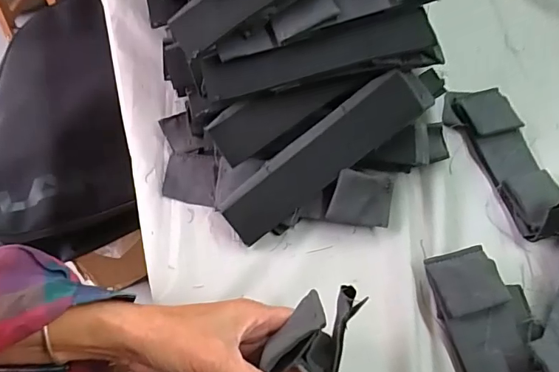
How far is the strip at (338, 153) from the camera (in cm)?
38.4
